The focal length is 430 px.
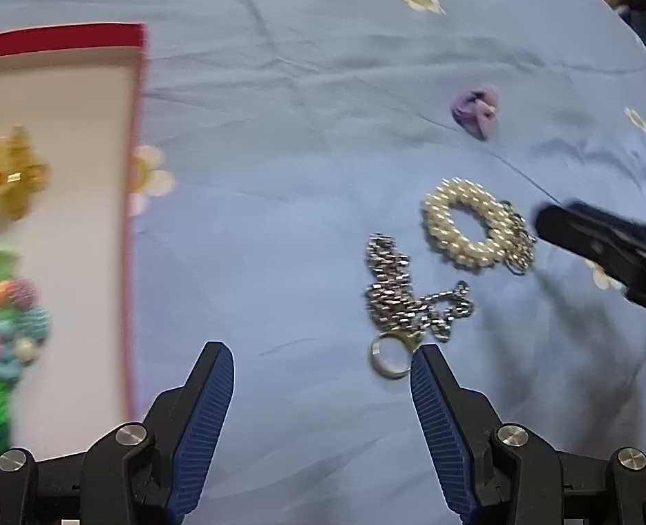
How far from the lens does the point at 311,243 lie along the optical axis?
21.6cm

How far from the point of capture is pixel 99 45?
8.49 inches

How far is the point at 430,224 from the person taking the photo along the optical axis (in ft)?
0.784

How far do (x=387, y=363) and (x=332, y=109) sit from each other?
16.1cm

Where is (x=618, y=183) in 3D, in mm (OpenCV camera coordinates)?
(287, -74, 338)

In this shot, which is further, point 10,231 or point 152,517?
point 10,231

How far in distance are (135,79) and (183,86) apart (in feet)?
0.100

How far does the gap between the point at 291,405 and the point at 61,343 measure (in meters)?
0.103

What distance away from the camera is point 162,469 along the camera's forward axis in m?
0.071

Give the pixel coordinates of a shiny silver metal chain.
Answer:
(403, 302)

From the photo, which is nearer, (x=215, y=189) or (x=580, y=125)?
(x=215, y=189)

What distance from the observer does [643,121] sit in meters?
0.437

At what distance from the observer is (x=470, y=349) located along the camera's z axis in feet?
0.703

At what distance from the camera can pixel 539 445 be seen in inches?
2.79

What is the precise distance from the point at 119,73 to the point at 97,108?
32 millimetres

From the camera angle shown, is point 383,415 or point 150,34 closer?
point 383,415

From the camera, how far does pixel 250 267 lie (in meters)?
0.199

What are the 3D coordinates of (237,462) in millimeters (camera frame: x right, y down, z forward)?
(-35, 82, 158)
